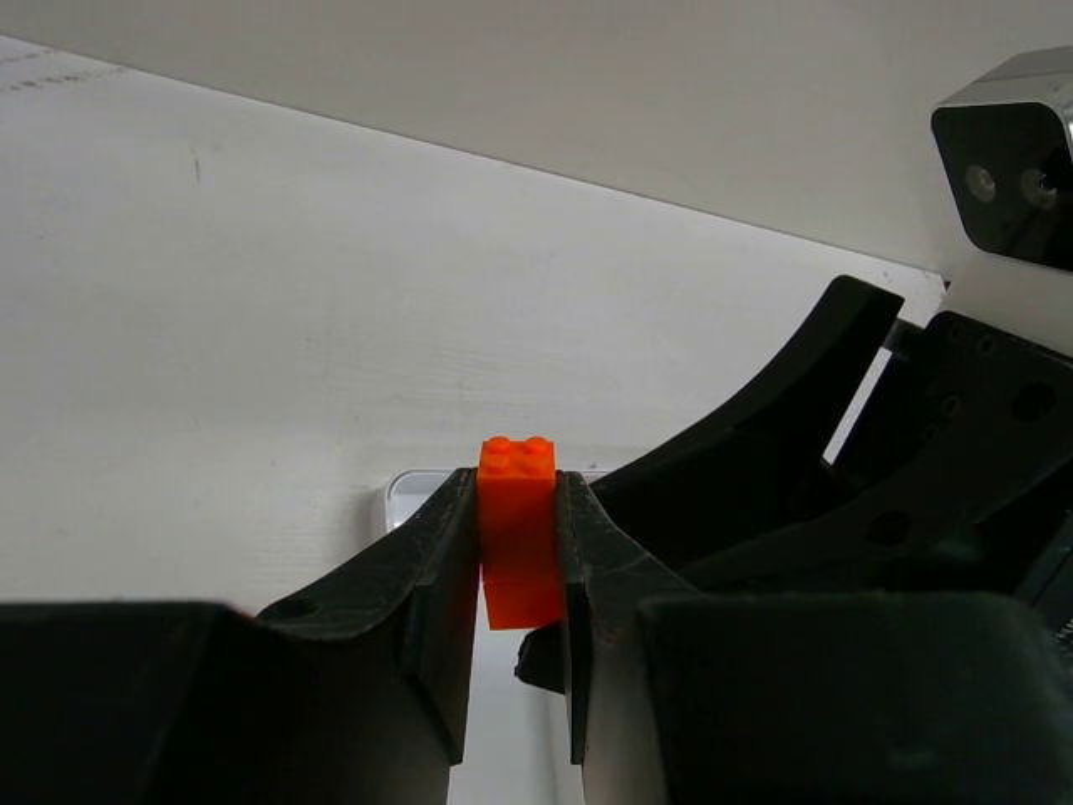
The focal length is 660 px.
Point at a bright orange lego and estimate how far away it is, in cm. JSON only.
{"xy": [515, 473], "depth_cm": 13.3}
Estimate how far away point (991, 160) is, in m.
0.153
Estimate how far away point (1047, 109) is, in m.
0.133
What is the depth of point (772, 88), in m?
0.478
